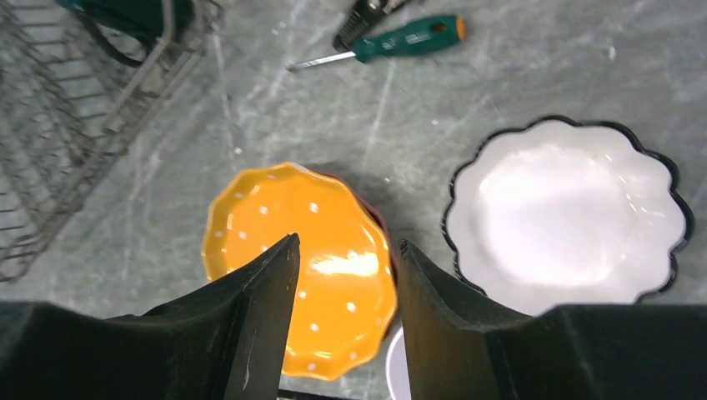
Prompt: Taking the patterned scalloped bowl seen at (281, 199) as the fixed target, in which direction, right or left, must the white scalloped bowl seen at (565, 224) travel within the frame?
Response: left

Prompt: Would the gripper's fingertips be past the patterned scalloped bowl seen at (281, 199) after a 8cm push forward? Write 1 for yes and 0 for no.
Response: 0

